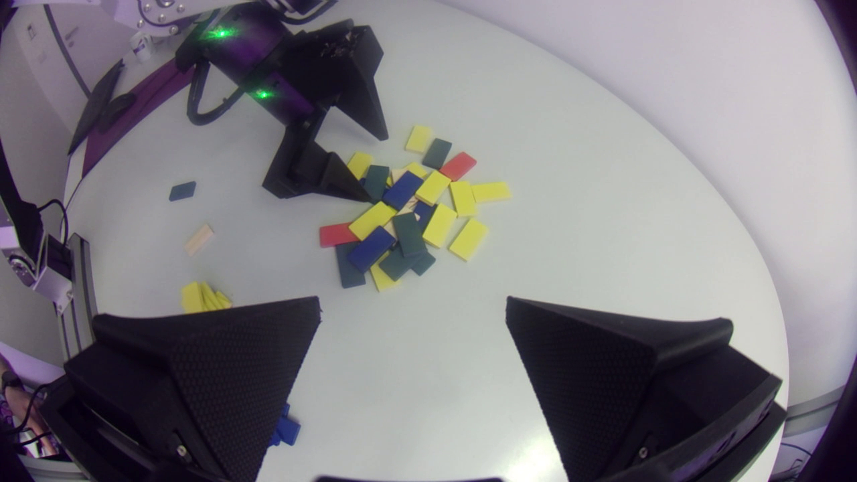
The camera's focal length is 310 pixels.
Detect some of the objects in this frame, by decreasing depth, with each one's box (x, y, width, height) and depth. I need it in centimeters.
- yellow block: [405, 125, 28, 28], 35.0 cm
- dark green block: [422, 139, 30, 30], 33.7 cm
- red block: [439, 152, 38, 29], 33.4 cm
- yellow block: [347, 151, 26, 28], 33.0 cm
- yellow block: [472, 182, 40, 21], 31.7 cm
- yellow block: [449, 181, 28, 36], 31.3 cm
- yellow block: [415, 171, 36, 34], 31.0 cm
- blue block: [382, 171, 41, 40], 29.8 cm
- yellow block: [349, 202, 47, 38], 29.2 cm
- yellow block: [449, 218, 39, 43], 29.1 cm
- yellow block: [423, 203, 34, 45], 28.7 cm
- red block: [319, 222, 41, 26], 28.6 cm
- dark green block: [392, 212, 35, 46], 27.9 cm
- dark green block: [411, 252, 25, 24], 27.6 cm
- blue block: [347, 227, 49, 46], 27.0 cm
- dark green block: [378, 246, 42, 34], 26.8 cm
- yellow block: [370, 252, 30, 40], 26.6 cm
- yellow block: [181, 282, 25, 31], 21.5 cm

